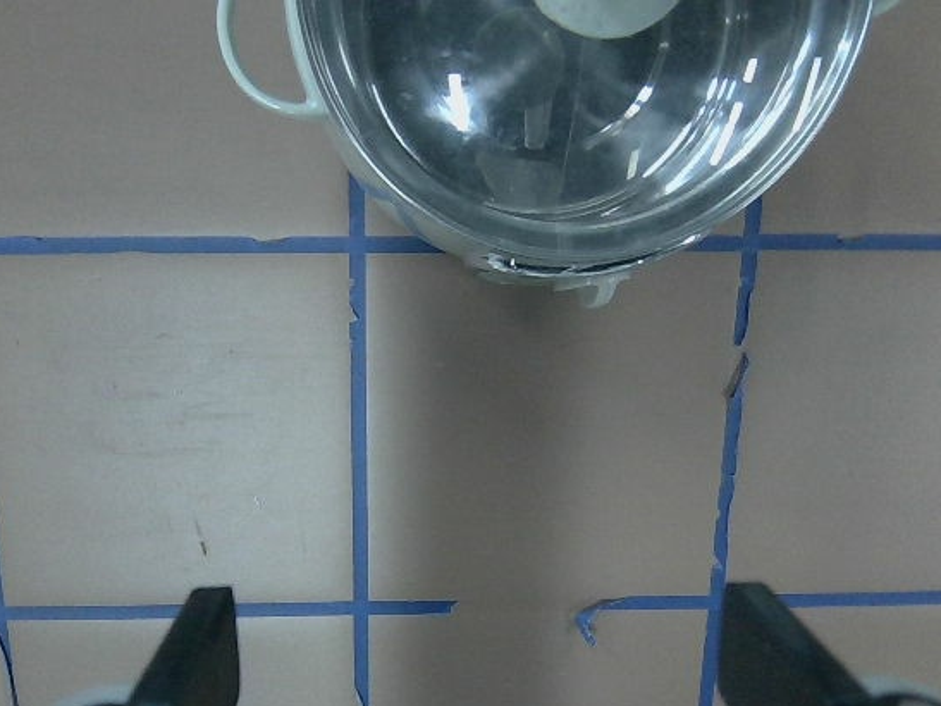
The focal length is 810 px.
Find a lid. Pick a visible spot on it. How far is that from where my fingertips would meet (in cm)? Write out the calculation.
Where the fingertips would meet: at (476, 606), depth ~ 15.9 cm
Lid: at (559, 145), depth ~ 42.9 cm
Ahead = object depth - fingertip depth = 42.9 - 15.9 = 27.0 cm
Right of the fingertips ~ 6.4 cm
Down from the fingertips ~ -18.0 cm
Total distance = sqrt(ahead**2 + right**2 + down**2) = sqrt(27.0**2 + 6.4**2 + (-18.0)**2) = 33.1 cm
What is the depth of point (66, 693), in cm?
54.7
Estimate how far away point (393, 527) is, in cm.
52.7
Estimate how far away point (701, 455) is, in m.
0.521
